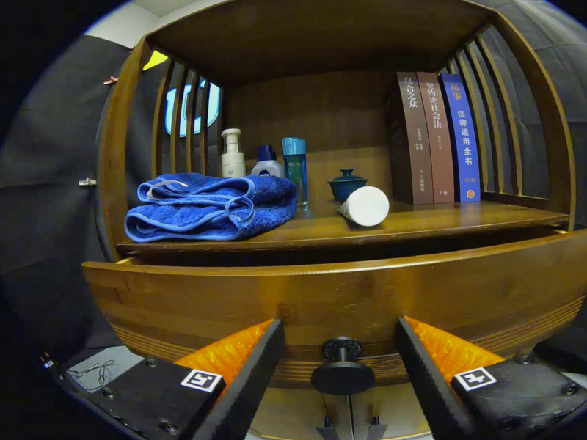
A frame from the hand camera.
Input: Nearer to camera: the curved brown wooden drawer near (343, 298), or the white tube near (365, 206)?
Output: The curved brown wooden drawer
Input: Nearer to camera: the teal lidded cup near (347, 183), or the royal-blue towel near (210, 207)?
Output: The royal-blue towel
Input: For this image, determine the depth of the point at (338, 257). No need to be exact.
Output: 0.19 m
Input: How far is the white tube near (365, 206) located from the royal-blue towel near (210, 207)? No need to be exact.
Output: 0.14 m
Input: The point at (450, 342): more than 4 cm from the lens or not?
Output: Yes
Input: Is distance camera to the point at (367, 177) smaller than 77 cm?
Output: Yes
